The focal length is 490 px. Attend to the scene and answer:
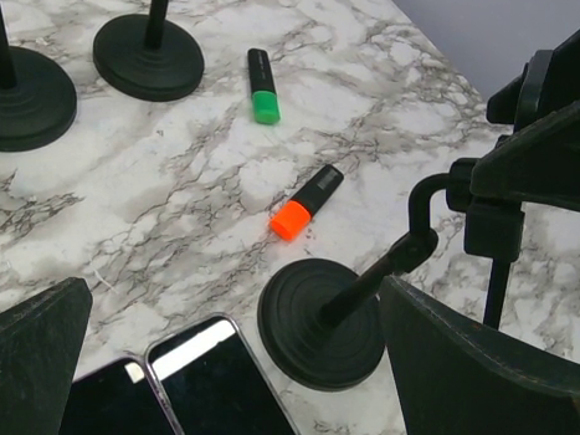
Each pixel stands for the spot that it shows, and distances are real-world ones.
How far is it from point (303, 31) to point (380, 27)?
135 millimetres

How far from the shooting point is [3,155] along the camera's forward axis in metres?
0.384

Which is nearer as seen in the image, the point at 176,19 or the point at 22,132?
the point at 22,132

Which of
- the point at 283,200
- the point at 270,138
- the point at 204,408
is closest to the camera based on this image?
the point at 204,408

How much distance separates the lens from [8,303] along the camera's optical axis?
1.074ft

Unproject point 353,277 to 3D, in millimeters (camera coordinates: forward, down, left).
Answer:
(433, 53, -55)

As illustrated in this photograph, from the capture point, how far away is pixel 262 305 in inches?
15.50

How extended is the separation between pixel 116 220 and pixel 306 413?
0.215 metres

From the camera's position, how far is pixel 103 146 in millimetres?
426

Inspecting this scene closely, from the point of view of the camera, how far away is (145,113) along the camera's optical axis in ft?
1.516

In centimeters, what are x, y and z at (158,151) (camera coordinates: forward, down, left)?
(44.4, -6.1, 12.2)

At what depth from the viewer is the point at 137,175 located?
1.384 ft

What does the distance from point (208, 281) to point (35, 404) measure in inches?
11.30

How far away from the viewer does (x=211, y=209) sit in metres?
0.433

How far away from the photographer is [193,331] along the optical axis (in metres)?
0.358

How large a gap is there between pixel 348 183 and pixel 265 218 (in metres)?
0.110

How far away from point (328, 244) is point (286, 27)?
308mm

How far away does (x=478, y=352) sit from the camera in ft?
0.293

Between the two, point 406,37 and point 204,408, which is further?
point 406,37

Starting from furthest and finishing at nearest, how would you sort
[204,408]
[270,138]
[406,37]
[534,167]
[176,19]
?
[406,37] > [176,19] > [270,138] > [204,408] > [534,167]

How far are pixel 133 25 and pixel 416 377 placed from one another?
0.478 metres

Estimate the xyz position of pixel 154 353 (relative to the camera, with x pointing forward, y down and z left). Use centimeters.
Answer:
(33.9, 9.7, 9.7)

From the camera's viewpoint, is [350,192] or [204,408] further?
[350,192]
